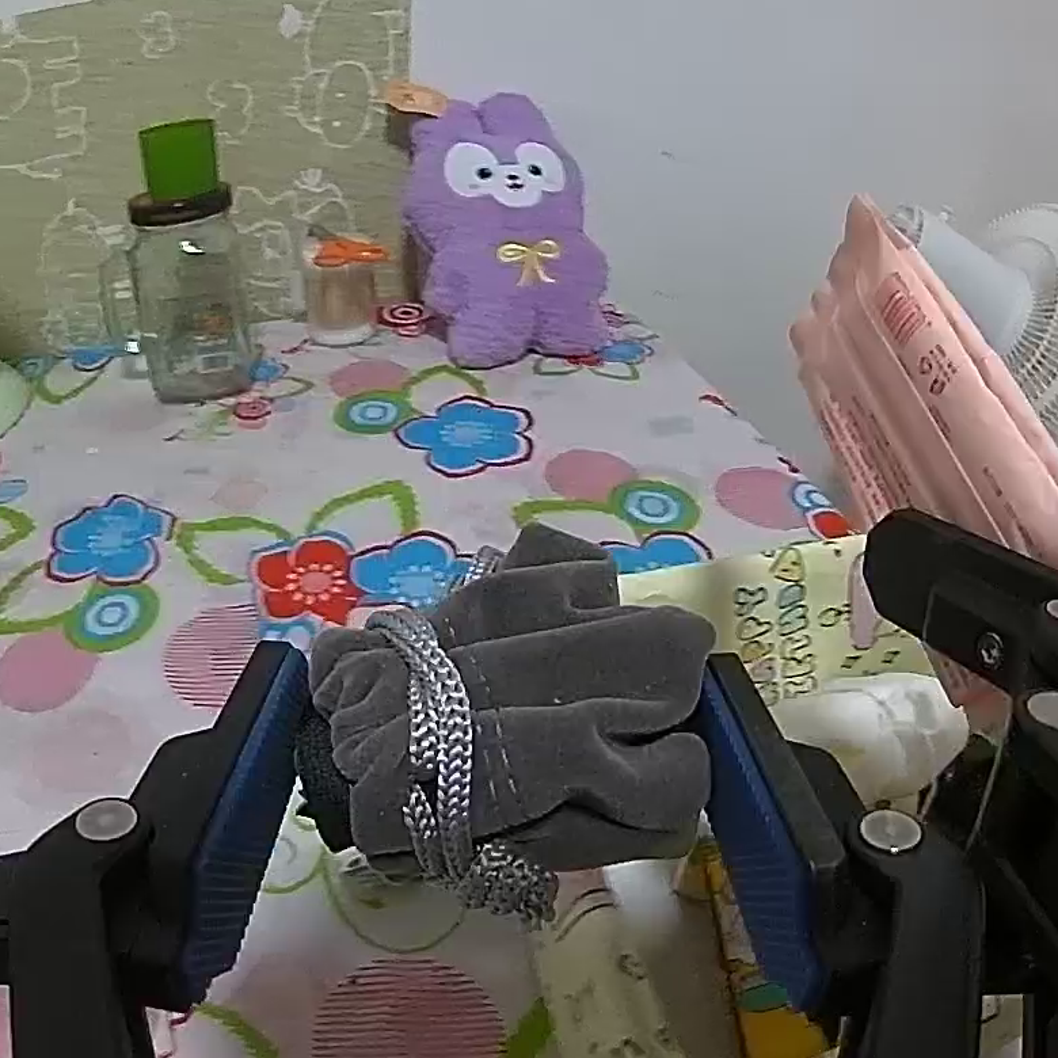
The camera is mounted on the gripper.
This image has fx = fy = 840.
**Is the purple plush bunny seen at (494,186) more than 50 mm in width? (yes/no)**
yes

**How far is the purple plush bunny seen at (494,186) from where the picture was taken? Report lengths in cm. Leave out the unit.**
58.2

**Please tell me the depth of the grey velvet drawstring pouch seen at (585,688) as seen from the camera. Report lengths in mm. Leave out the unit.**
107

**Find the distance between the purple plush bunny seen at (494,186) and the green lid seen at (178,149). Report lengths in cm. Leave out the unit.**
22.5

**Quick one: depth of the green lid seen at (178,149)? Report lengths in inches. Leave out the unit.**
18.9

